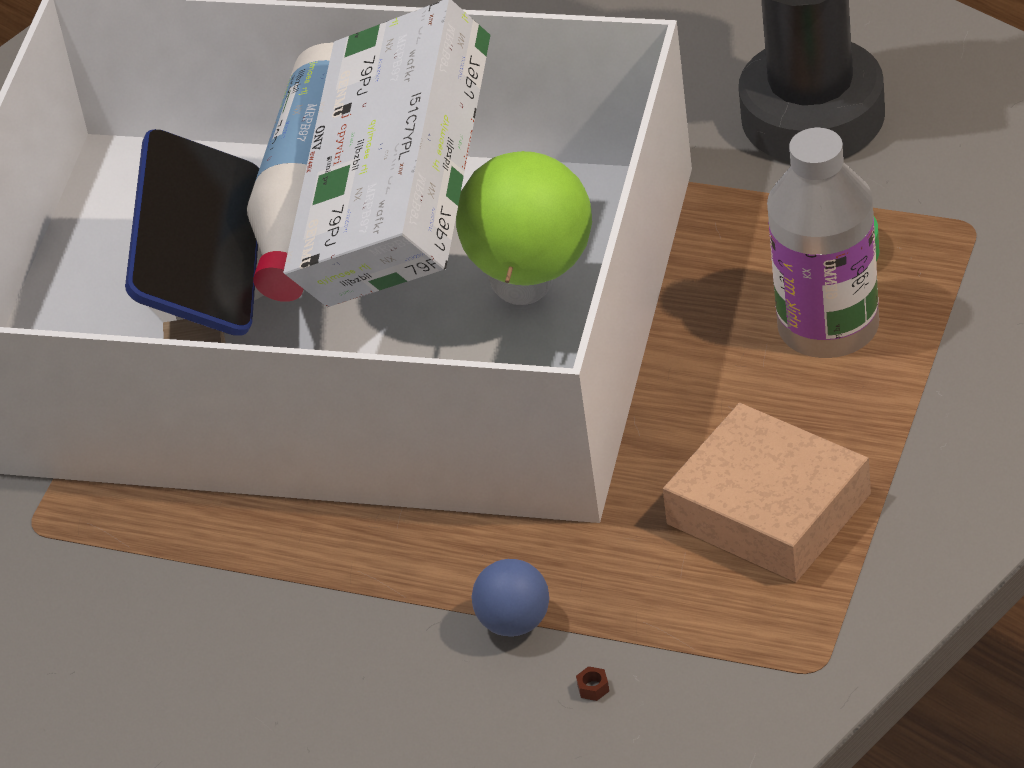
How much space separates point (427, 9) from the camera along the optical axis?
84.21 inches

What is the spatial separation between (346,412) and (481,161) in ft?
0.987

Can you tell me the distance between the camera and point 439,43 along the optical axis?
6.935ft

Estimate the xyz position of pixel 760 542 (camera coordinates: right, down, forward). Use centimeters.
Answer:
(13.7, 8.8, 202.5)

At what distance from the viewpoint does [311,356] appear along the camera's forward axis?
6.653ft

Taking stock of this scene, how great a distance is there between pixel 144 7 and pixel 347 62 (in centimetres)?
17.6

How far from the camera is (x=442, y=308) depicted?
2.212 meters

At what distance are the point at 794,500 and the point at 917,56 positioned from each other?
419 mm

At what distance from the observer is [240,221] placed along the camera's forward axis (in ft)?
7.173

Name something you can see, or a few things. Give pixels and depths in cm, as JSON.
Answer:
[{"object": "ball", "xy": [510, 597], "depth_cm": 199.5}]

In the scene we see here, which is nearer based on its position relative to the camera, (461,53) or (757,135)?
(461,53)

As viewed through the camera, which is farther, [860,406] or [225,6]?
[225,6]

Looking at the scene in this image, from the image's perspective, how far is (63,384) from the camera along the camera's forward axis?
2089 millimetres

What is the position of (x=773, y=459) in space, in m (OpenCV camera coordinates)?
(0.147, 0.042, 2.055)

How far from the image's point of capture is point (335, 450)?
2.081 meters

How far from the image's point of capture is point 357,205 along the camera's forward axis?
82.04 inches

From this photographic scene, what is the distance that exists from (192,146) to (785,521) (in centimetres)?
45.4

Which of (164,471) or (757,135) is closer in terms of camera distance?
(164,471)
